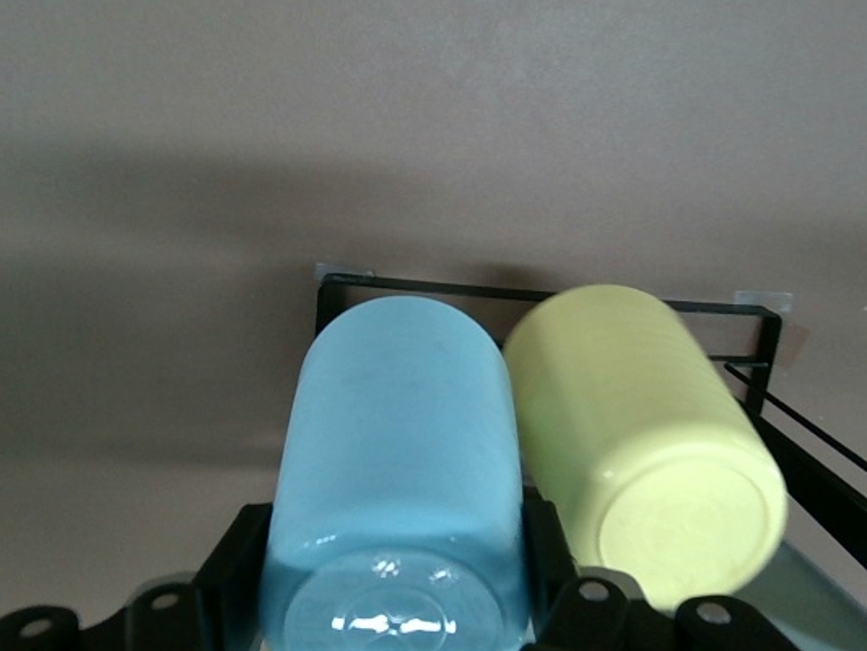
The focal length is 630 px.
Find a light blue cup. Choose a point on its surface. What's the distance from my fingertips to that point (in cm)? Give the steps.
Where the fingertips would meet: at (399, 530), depth ≈ 16.4 cm
Light blue cup: at (396, 557), depth ≈ 12.1 cm
Forward = object depth - fingertip depth = 12.1 - 16.4 = -4.3 cm
Right of the fingertips ≈ 0.2 cm
Down from the fingertips ≈ -1.1 cm
Total distance = √(forward² + right² + down²) = √((-4.3)² + 0.2² + (-1.1)²) = 4.4 cm
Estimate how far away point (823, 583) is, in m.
0.238
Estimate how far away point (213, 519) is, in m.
0.331
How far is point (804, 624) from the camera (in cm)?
21.8
